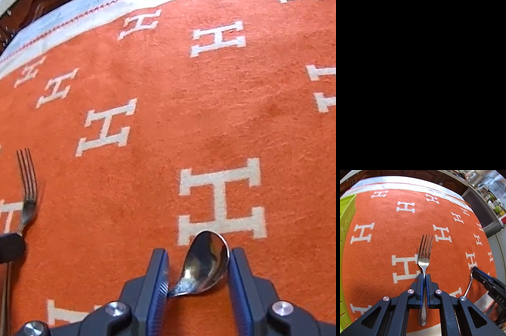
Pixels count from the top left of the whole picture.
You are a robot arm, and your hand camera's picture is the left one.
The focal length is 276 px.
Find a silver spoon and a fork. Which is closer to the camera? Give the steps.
Silver spoon: at (208, 263), depth: about 12.9 cm
Fork: at (28, 185), depth: about 19.6 cm
Comparison: 12.9 < 19.6
Closer to the camera: silver spoon
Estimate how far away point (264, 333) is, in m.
0.072
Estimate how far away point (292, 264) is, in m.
0.121
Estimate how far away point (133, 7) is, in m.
0.293
